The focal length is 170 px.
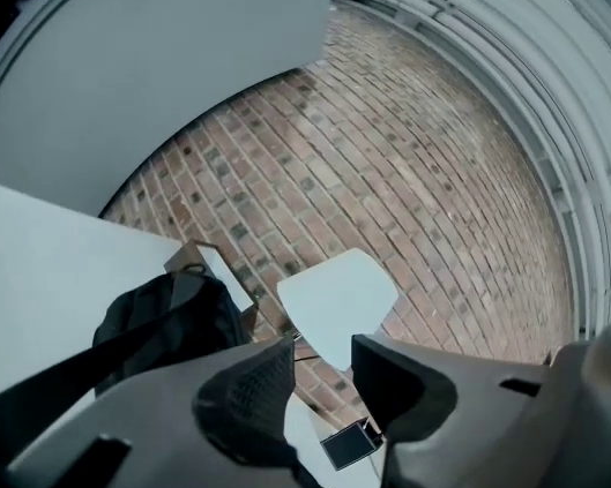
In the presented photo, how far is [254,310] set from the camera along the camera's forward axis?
44.8cm

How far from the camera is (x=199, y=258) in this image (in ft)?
1.132

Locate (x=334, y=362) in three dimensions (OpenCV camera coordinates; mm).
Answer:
(40, 174, 221)

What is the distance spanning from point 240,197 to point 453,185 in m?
0.719

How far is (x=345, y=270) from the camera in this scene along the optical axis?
285mm

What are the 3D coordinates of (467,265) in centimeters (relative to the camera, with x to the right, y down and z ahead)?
(55.1, 7.0, 45.5)

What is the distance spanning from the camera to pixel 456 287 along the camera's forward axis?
0.447 metres

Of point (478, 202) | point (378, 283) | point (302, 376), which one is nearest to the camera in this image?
point (378, 283)

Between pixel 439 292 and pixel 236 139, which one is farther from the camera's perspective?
pixel 236 139

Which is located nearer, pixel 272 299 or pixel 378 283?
pixel 378 283

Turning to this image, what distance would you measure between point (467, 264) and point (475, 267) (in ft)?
0.150

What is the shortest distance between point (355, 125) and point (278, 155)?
28.0 centimetres

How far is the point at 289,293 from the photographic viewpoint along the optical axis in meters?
0.277

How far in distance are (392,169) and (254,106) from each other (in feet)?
1.719

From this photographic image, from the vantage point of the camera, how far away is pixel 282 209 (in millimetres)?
483

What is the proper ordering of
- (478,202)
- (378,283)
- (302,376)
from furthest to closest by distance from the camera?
1. (478,202)
2. (302,376)
3. (378,283)

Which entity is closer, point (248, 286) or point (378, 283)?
point (378, 283)

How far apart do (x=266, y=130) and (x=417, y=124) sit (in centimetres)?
56.1

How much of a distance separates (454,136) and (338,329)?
33.85 inches

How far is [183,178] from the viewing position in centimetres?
50.1

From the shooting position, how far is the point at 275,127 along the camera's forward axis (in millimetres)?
517

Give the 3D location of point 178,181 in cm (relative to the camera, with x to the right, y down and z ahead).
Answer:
(-42.1, -20.8, 50.0)

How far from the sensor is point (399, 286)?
1.488ft
